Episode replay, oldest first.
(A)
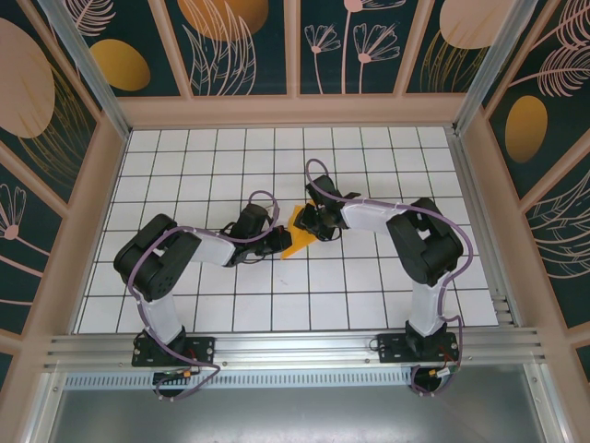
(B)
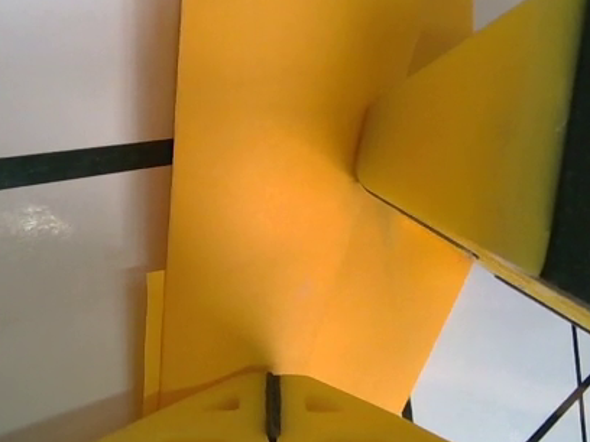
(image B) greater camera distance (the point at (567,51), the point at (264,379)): The point at (264,379).
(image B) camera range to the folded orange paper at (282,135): 9.5 centimeters.
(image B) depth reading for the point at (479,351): 15.6 centimeters.
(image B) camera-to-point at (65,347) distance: 7.6 centimeters.
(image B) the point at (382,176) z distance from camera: 9.3 centimeters.
